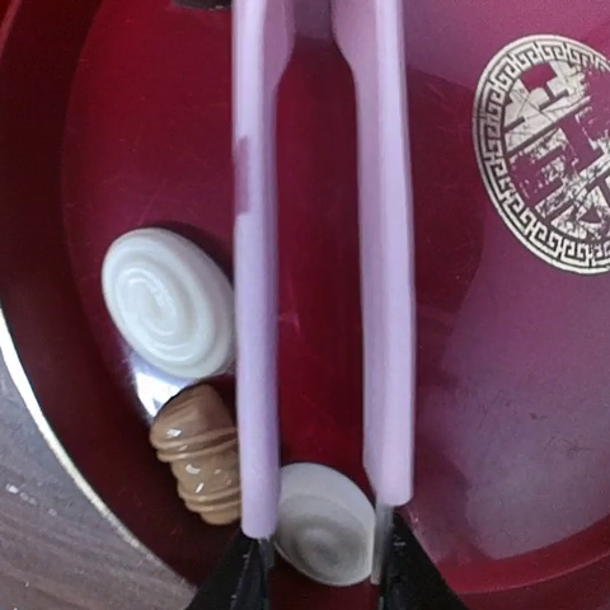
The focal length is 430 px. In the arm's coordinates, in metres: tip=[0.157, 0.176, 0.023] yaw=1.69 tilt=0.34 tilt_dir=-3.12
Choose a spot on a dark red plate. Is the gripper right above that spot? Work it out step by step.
Dark red plate: at (566, 254)
Spot straight below the gripper: (322, 526)
Offset right in the image ≈ 0.067 m
Offset up in the image ≈ 0.065 m
Image right, in the arm's axes = (cos(yaw), sin(yaw)) = (cos(1.69), sin(1.69)) = (-0.119, 0.993)
Image up, in the arm's axes = (-sin(yaw), cos(yaw)) = (-0.993, -0.119)
Move = offset right × image right + offset up × image up = 0.067 × (-0.119, 0.993) + 0.065 × (-0.993, -0.119) = (-0.073, 0.059) m
New position = tip + move = (0.157, 0.176) + (-0.073, 0.059) = (0.084, 0.235) m
Distance to move = √((-0.073)² + 0.059²) = 0.094 m
Lined up (within 0.02 m)? 0.094 ≥ 0.02, so no
